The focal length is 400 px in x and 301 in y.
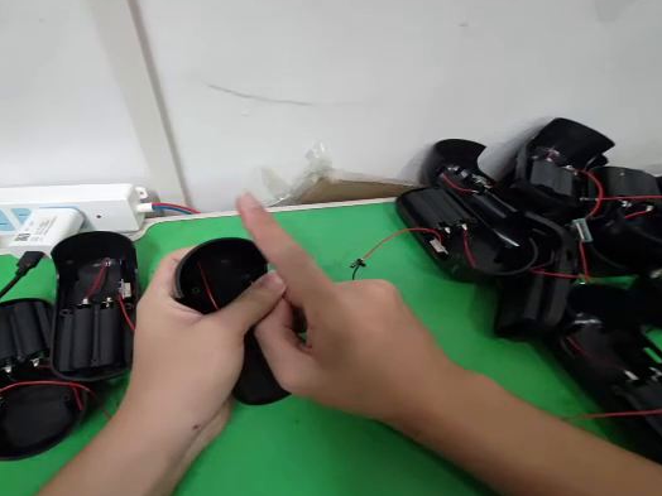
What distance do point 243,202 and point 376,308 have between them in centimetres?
9.1

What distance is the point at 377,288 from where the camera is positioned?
21.1cm

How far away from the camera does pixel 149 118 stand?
27.7 centimetres

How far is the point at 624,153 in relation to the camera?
51.5cm

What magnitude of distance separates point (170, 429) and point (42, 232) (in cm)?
21.5

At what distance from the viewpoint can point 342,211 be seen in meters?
0.400

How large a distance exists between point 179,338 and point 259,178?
24.5 centimetres

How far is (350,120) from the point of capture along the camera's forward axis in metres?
0.355

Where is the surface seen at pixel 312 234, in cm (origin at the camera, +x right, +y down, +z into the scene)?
(-2.0, -1.7, 37.0)

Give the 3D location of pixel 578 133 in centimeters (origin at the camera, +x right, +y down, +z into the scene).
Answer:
(23.1, -15.0, 42.6)

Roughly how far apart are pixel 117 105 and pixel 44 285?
211mm

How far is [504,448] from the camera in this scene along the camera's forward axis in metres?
0.213

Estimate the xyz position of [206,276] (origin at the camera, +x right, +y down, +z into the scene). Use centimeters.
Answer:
(-7.9, 2.4, 24.5)

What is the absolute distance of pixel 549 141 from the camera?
1.403 feet

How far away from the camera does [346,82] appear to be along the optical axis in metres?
0.315

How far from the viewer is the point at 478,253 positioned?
14.75 inches
